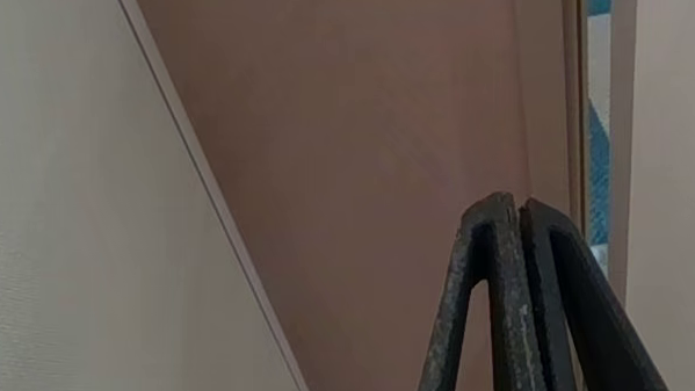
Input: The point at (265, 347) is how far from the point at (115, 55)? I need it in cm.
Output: 24.6 cm
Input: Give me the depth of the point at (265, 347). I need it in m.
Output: 0.582 m
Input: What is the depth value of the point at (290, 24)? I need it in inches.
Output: 24.3 in
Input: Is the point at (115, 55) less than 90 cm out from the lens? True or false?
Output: True
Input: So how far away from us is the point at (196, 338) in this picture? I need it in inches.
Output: 18.1 in
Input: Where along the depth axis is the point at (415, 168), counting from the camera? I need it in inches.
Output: 27.9 in
